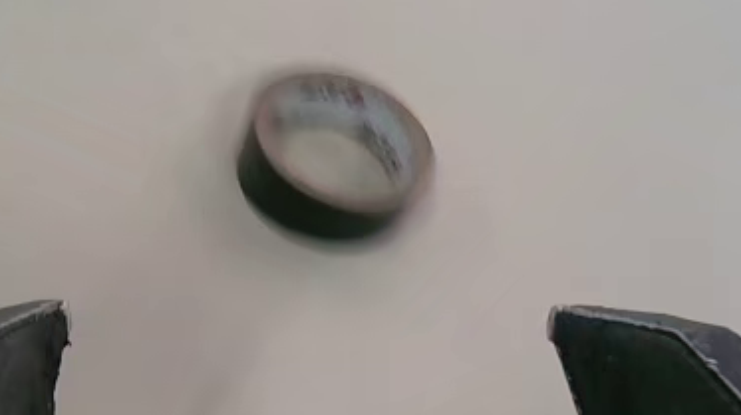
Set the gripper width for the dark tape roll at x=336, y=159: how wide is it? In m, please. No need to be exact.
0.05 m
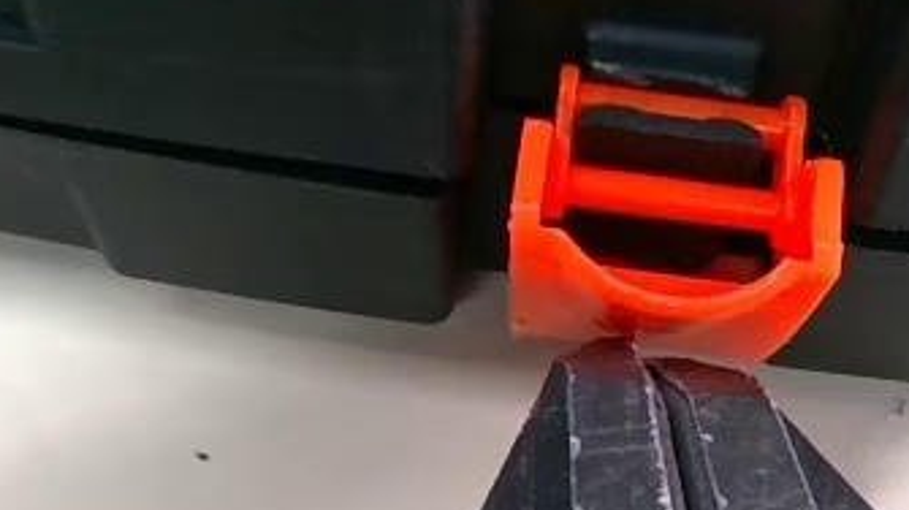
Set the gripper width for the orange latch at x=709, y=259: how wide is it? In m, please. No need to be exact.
0.03 m
